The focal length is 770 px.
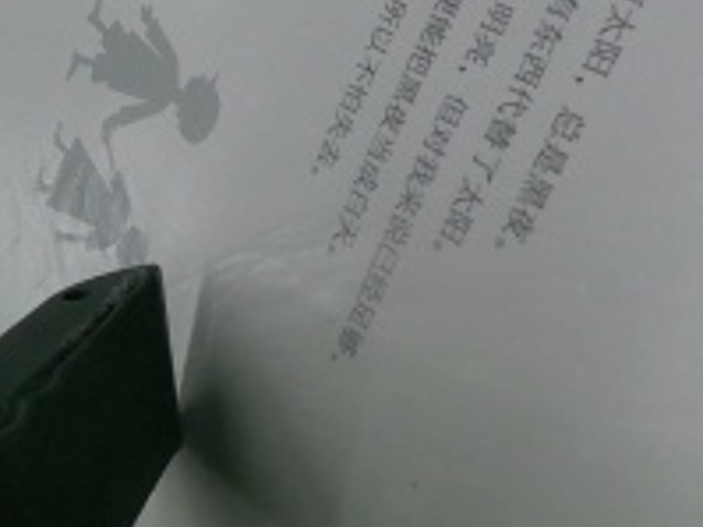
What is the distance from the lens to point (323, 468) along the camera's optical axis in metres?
0.079

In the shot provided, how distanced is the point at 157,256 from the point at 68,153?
0.080 feet

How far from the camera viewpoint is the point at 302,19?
0.088m

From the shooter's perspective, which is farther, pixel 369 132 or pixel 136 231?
pixel 136 231

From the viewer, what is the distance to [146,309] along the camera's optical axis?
84 mm

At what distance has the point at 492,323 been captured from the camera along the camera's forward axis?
0.069 meters

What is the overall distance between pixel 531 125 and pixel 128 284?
4.5 centimetres

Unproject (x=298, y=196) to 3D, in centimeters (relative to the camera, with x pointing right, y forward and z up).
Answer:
(-0.6, 8.5, 0.7)

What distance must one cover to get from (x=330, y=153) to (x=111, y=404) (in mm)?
33

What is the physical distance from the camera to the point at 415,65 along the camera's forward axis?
0.077 meters

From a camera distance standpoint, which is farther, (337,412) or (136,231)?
(136,231)

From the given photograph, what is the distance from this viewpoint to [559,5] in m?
0.068

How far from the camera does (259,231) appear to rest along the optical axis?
8.8cm

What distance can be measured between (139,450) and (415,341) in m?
0.031

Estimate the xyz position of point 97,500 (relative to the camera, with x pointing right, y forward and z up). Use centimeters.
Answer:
(-2.4, 7.5, -2.2)

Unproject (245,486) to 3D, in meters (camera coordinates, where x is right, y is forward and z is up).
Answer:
(-0.011, 0.086, -0.024)

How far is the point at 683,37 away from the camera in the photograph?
63 millimetres

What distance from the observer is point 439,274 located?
73 millimetres

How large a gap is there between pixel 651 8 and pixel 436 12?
0.071 ft

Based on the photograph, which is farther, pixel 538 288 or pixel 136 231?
pixel 136 231
